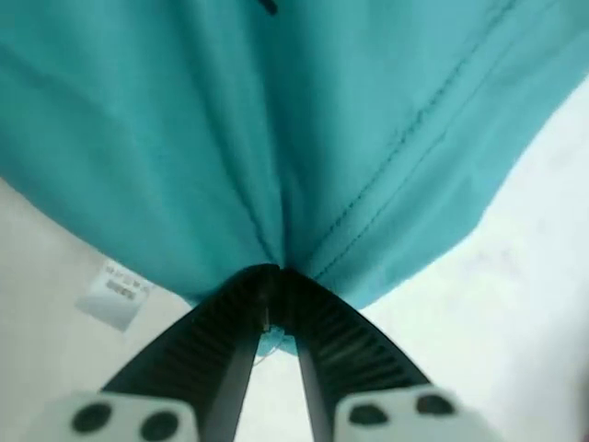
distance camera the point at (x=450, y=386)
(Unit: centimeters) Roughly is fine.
Somewhere near 14 cm.

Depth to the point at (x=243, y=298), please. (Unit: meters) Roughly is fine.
Its depth is about 0.11 m.

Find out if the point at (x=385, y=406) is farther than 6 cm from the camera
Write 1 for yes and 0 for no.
1

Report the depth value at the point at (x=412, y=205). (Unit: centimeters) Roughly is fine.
The point at (x=412, y=205) sits about 12 cm away.

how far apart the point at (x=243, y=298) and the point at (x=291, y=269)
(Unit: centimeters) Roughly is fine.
My estimate is 2 cm.

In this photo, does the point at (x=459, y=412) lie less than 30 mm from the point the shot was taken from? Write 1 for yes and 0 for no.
0

